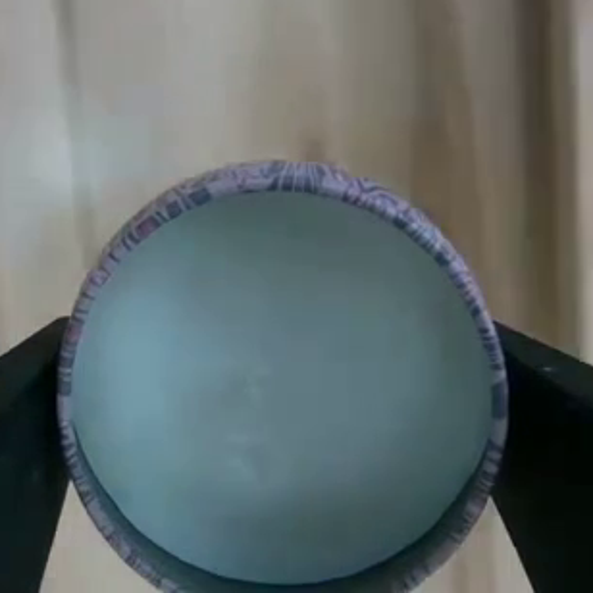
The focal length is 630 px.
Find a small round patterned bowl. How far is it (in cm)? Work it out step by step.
Location: (283, 384)
Edge pixels: (60, 376), (503, 376)
Size in the image = 503 − 60 = 443 px
Physical size ≈ 5.8 cm
Distance = focal length × physical size ÷ size in the image = 630 × 5.8 ÷ 443 = 8.2 cm
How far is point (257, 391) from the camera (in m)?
0.090
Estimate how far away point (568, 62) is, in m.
0.183
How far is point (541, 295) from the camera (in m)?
0.236
